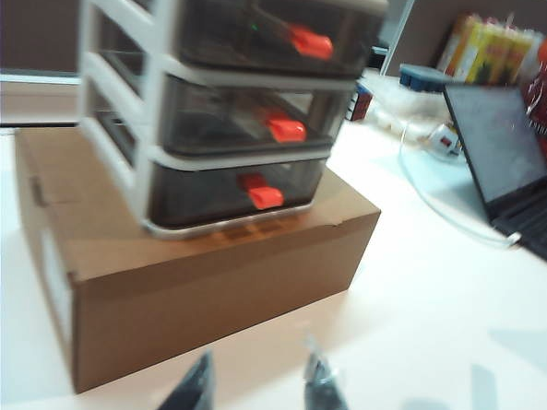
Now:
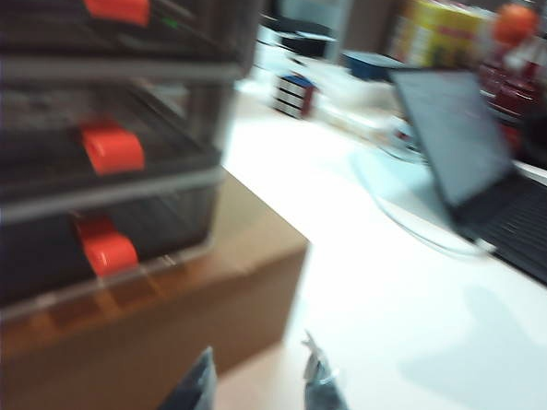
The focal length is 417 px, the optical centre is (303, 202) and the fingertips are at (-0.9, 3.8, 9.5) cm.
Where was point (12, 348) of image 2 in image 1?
[200, 248]
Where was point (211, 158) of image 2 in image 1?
[328, 142]
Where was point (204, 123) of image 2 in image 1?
[321, 118]
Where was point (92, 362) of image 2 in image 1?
[243, 267]
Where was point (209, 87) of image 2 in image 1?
[330, 94]
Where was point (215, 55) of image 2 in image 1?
[341, 74]
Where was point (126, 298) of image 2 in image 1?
[266, 229]
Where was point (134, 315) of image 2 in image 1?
[271, 238]
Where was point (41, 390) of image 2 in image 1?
[214, 279]
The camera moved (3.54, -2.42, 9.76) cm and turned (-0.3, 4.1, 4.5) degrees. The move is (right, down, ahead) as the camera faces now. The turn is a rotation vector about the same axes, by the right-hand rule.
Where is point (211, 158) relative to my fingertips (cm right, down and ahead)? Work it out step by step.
Match in image 1: (328, 142)
Lens distortion: small
With the camera's turn undone = (328, 142) rotated by (0.3, -4.1, -4.5) degrees = (293, 139)
Parallax in x = 293 - 211 = 82 px
Pixels from centre = 293 - 303 = -10 px
Depth = (focal length · move right - pixels from centre · move ahead) / parallax = (417 · 3.54 - (-10) · 9.76) / 82 = (1476.18 - (-97.6)) / 82 = 1573.78 / 82 = 19.2 cm
Right of the camera = (x - centre x) · depth / focal length = (211 - 303) · 19.2 / 417 = -4.2 cm
Down from the camera = (y - centre y) · depth / focal length = (158 - 202) · 19.2 / 417 = -2.0 cm
From the fingertips = (right, down, depth) - fingertips = (-4.2, -2.0, 19.2) - (-0.9, 3.8, 9.5) = (-3.3, -5.8, 9.7) cm
If I closed now, would that point be between the fingertips? no
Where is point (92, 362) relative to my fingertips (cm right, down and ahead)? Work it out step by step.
Match in image 1: (243, 267)
Lens distortion: small
With the camera's turn undone = (243, 267) rotated by (0.3, -4.1, -4.5) degrees = (218, 271)
Parallax in x = 218 - 92 = 126 px
Pixels from centre = 218 - 303 = -85 px
Depth = (focal length · move right - pixels from centre · move ahead) / parallax = (417 · 3.54 - (-85) · 9.76) / 126 = (1476.18 - (-829.6)) / 126 = 2305.78 / 126 = 18.3 cm
Right of the camera ≈ -9.1 cm
Down from the camera ≈ 7.0 cm
From the fingertips = (right, down, depth) - fingertips = (-9.1, 7.0, 18.3) - (-0.9, 3.8, 9.5) = (-8.2, 3.2, 8.8) cm
If I closed now, would that point be between the fingertips? no
